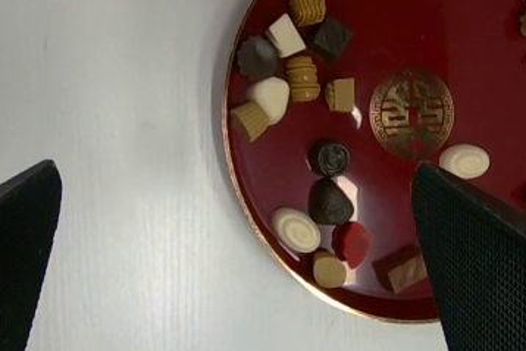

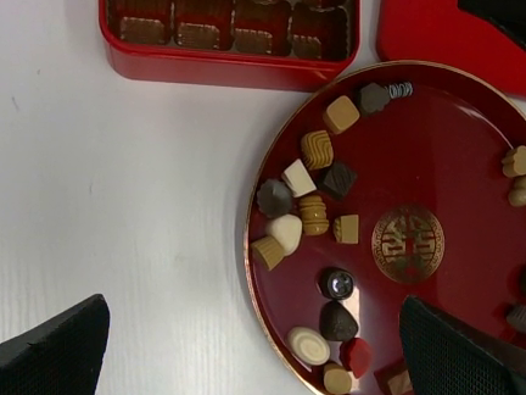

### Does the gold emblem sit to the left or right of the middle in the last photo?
right

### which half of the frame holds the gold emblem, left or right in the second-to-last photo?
right

